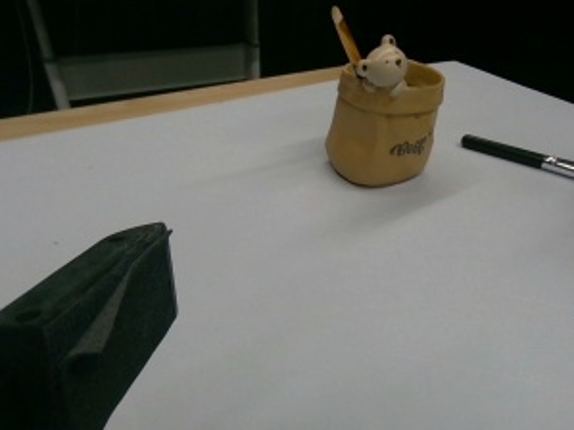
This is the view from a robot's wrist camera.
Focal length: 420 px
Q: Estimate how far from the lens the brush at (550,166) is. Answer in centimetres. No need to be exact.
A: approximately 34 centimetres
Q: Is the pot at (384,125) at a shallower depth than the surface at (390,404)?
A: no
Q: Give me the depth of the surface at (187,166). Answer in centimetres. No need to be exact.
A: approximately 34 centimetres
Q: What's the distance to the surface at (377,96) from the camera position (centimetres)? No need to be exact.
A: approximately 28 centimetres
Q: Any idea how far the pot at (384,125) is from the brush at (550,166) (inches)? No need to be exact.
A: approximately 7 inches
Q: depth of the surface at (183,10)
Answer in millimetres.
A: approximately 1621 millimetres
